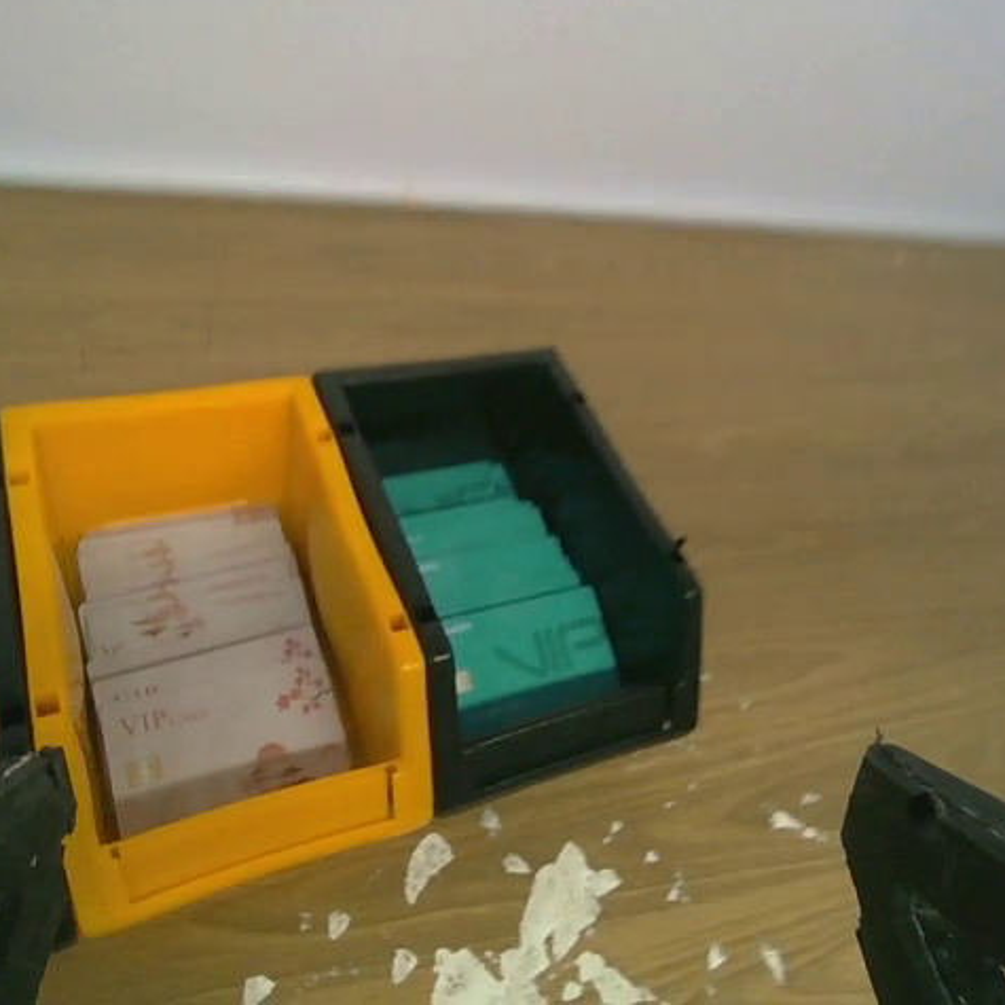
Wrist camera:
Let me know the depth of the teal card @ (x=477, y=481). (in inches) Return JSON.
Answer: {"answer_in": 16.8}
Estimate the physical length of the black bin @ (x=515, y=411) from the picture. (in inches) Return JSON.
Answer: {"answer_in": 7.2}
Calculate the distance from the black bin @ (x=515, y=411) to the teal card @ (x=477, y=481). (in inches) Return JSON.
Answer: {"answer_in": 1.6}
